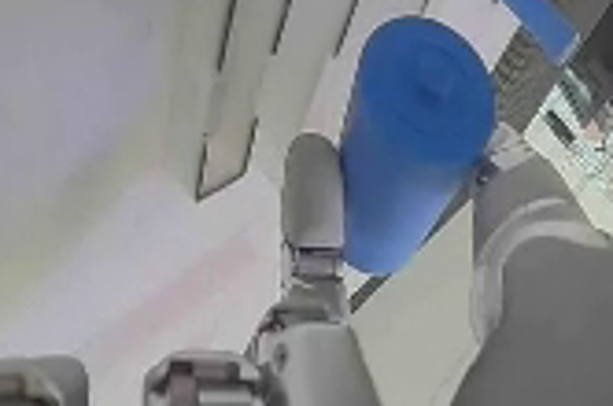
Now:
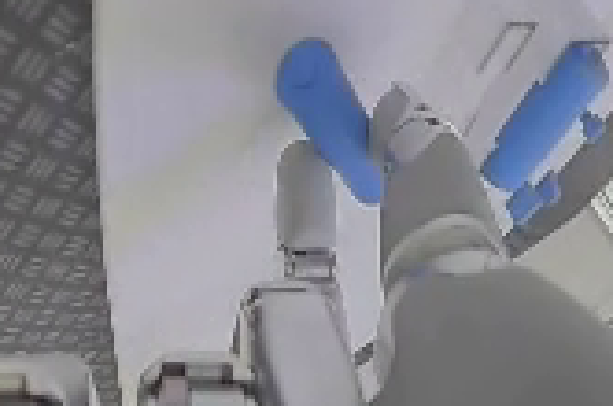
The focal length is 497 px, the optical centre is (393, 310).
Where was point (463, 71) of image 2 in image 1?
[204, 76]
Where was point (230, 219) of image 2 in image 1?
out of view
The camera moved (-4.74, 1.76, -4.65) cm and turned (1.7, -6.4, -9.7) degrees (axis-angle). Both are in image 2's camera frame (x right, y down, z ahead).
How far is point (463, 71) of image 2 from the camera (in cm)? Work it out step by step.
Same point in image 1: (204, 76)
Lens distortion: too large to triangulate
Depth by eye ≈ 15.7 cm
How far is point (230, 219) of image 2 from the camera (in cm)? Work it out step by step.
Same point in image 1: out of view, so can't triangulate
Depth by eye ≈ 15.5 cm
